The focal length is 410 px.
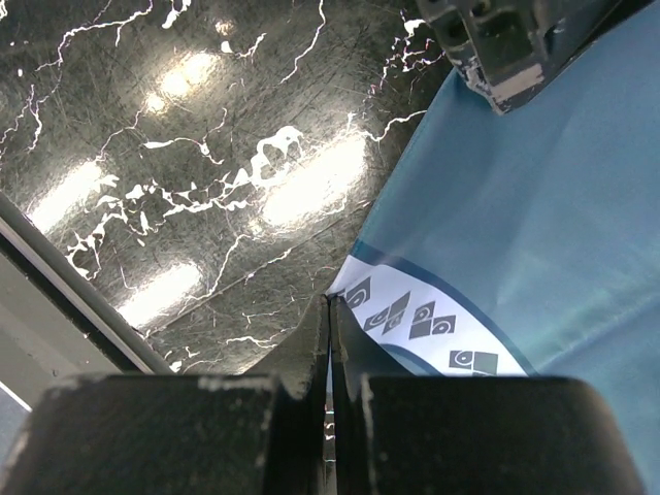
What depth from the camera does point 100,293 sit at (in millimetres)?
305

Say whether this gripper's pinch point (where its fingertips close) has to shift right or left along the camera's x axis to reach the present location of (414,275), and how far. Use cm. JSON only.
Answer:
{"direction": "right", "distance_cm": 5.0}

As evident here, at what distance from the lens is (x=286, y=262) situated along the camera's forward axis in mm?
265

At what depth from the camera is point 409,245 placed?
236 mm

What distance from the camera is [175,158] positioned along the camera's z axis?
248 millimetres

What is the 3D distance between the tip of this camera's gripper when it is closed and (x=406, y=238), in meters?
0.099

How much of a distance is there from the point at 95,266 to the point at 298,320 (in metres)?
0.156

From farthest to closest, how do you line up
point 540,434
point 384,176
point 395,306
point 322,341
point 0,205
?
point 0,205 > point 395,306 > point 384,176 > point 322,341 > point 540,434

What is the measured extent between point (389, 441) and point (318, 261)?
0.230 metres

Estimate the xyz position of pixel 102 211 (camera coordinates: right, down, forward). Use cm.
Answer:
(-15.8, -2.7, 27.3)

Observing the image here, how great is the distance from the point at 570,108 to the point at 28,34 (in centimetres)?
29.9

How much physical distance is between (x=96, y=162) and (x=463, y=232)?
23.3 cm

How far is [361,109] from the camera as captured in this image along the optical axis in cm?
21.7

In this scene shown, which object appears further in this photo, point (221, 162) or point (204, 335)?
point (204, 335)

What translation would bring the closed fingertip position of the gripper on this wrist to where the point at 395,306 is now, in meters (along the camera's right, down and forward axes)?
(0.040, 0.015, 0.102)

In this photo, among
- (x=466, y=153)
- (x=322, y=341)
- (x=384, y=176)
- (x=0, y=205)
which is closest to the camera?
(x=322, y=341)

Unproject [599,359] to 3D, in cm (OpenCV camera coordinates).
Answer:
(16.2, 6.6, 24.4)

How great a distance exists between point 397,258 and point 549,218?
8.6 centimetres

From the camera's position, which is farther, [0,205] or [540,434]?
[0,205]

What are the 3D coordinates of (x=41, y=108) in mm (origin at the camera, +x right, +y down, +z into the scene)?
(-182, -89, 249)

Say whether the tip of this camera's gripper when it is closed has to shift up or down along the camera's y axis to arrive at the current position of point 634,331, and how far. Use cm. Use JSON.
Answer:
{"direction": "down", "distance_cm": 2.7}

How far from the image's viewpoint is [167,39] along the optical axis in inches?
8.60

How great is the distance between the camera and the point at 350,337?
101mm

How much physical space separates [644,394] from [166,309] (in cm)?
32.6

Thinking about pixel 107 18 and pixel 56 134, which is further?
pixel 56 134

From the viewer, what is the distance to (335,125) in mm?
222

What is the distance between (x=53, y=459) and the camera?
0.098 feet
